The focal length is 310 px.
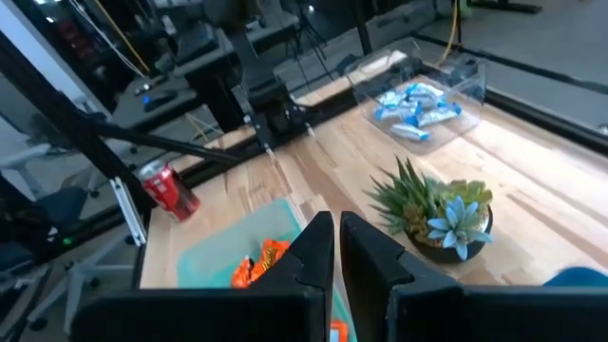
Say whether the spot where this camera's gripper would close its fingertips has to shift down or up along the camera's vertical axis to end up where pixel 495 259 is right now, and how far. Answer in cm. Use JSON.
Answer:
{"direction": "down", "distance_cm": 8.8}

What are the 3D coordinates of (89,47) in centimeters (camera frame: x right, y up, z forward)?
(-219.4, 123.6, 303.2)

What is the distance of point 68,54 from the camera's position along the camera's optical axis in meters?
2.948

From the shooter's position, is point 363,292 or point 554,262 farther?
point 554,262

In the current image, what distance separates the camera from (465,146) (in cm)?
52.3

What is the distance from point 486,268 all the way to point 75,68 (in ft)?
12.409

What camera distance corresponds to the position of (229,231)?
18.88 inches

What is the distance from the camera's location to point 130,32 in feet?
9.758

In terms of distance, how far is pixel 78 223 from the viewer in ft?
2.391

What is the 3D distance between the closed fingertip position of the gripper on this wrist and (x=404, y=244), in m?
0.349

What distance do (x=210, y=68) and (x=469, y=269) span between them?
97.6cm

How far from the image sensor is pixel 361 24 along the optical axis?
262.1 centimetres

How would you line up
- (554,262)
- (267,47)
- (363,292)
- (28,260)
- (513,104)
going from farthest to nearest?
(28,260) → (267,47) → (513,104) → (554,262) → (363,292)

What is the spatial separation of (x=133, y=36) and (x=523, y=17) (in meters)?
3.593

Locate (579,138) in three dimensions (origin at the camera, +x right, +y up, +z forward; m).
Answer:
(0.393, 0.048, 0.445)

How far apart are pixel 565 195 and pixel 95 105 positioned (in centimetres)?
373.5

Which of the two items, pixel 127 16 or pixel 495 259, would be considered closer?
pixel 495 259

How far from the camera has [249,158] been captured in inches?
28.89

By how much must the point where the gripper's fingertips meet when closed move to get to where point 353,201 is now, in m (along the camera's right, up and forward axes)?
(0.063, -0.033, 0.410)

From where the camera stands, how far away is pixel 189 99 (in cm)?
107.6

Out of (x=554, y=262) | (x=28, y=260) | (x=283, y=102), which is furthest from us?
(x=28, y=260)

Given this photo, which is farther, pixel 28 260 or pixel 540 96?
pixel 540 96

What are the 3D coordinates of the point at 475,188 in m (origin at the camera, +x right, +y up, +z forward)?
(0.193, -0.020, 0.358)

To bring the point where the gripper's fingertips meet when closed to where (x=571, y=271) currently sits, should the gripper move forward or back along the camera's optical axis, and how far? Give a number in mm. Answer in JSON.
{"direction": "forward", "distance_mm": 163}

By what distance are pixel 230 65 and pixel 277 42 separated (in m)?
0.182

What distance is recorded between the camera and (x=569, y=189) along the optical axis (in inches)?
15.81

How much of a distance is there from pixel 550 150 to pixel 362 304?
1.698 feet
